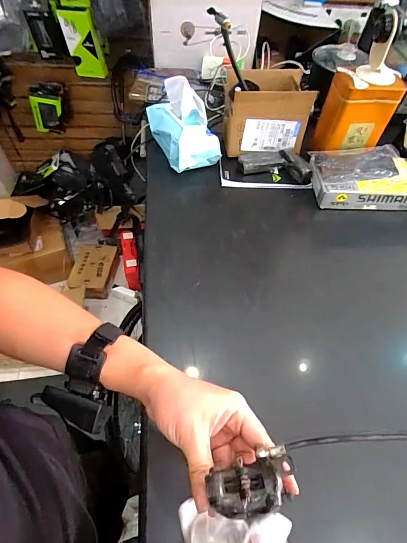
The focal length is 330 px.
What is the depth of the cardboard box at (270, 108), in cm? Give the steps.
Edges: (224, 108), (313, 108)
Real span ≈ 21.4 cm
Span in the image = 313 − 224 = 89 px
Distance = focal length × real span ÷ span in the image = 330 × 21.4 ÷ 89 = 79.3 cm
